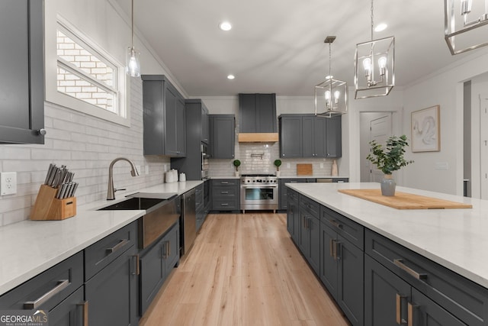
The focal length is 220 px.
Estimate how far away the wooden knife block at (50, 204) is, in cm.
131.4
